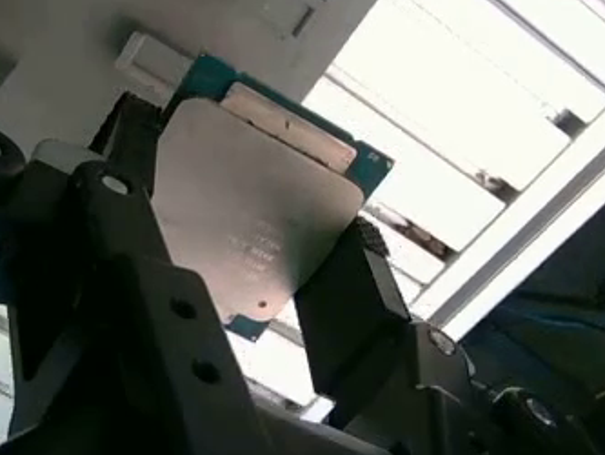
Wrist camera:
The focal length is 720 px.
Ranking the spot at column 89, row 324 and the spot at column 177, row 437 by distance from the camera, which comes out farther?
the spot at column 89, row 324
Give the depth of the spot at column 0, row 55 relative to the camera. I need it in centimetres.
approximately 27.6 cm
What's the camera depth reading for the spot at column 571, row 324? I need it in centimetres.
approximately 135.4 cm
Camera distance of the spot at column 562, row 91? I need it in centimetres.
approximately 32.3 cm
Depth check: is the spot at column 146, row 93 in front of the spot at column 571, row 308 from the camera's point of view?
yep
how far is it the spot at column 146, row 93 to the spot at column 177, row 437
I need it in centimetres.
approximately 24.4 cm
Let me check the distance from the spot at column 89, row 324 to the spot at column 562, row 91. I need it in centimetres.
approximately 28.0 cm
